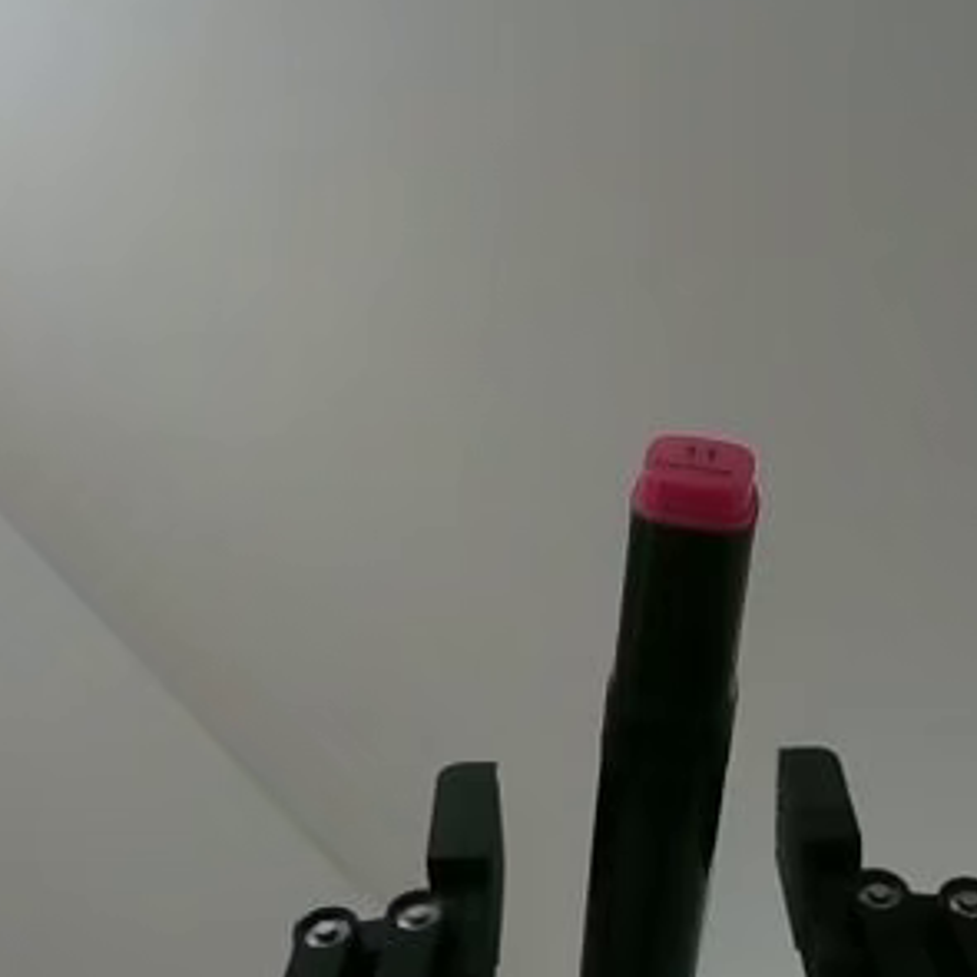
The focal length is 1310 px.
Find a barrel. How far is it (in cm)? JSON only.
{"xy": [667, 753], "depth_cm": 15.9}
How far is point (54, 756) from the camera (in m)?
0.849
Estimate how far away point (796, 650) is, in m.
0.515
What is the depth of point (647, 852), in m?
0.162
